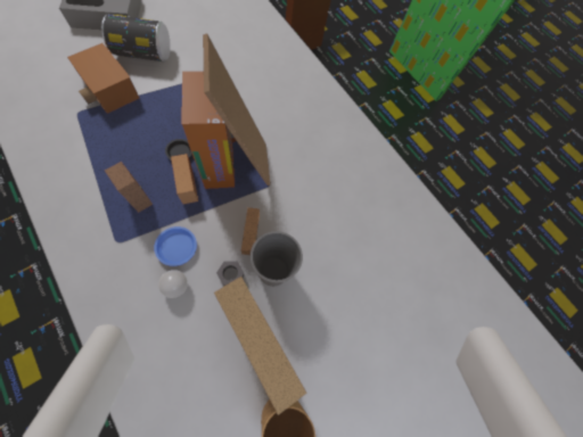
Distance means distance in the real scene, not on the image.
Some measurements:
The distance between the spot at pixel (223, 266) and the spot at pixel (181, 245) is 8.7 cm.
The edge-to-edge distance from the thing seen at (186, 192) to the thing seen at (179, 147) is 0.9 cm.
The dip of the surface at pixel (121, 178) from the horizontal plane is 0 degrees.
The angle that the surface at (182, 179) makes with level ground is 0 degrees.
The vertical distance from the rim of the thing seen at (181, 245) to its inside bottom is 0.9 cm.
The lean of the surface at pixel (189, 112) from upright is 90 degrees.
